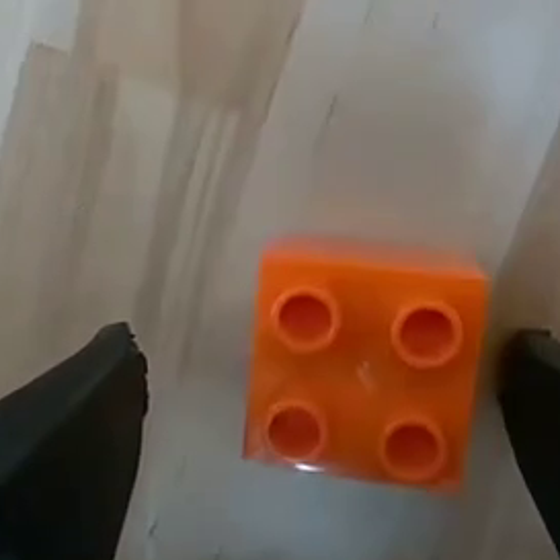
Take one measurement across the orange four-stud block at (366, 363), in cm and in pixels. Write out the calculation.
Actual size ≈ 3.1 cm
Edges: (253, 349), (479, 378)
Size in the image = sqrt((479 - 253)^2 + (378 - 349)^2) = 228 px
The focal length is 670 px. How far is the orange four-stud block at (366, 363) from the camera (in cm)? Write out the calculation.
Depth = focal length * actual size / size in the image = 670 * 3.1 / 228 = 9.1 cm
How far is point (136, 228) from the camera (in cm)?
11.6
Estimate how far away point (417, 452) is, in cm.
9.2
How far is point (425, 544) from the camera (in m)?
0.116
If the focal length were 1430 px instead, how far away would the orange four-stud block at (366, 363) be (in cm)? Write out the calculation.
Depth = focal length * actual size / size in the image = 1430 * 3.1 / 228 = 19.4 cm
